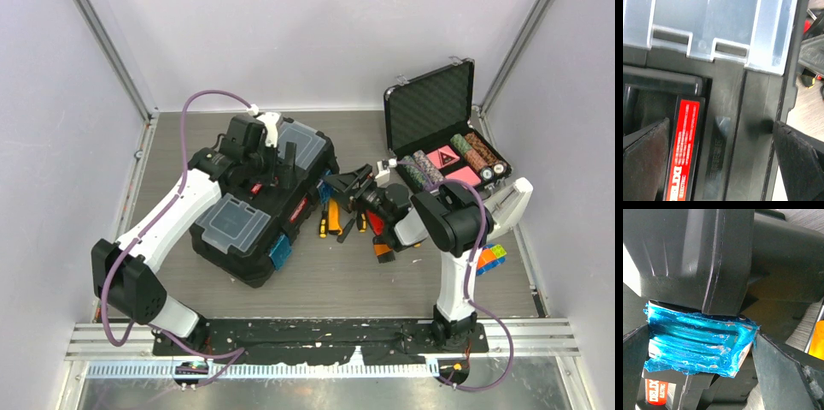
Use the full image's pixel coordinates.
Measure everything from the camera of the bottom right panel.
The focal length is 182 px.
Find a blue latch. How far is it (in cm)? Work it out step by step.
Pixel: (692, 351)
Opposite edges: (650, 336), (752, 344)
Size in pixels = √((752 - 650)² + (344 - 336)²) = 102 px
Actual size ≈ 8.1 cm
Depth = focal length · actual size / size in pixels = 182 · 8.1 / 102 = 14.5 cm
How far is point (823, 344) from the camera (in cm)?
12.9
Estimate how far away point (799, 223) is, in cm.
20.5
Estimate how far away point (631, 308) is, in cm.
15.6
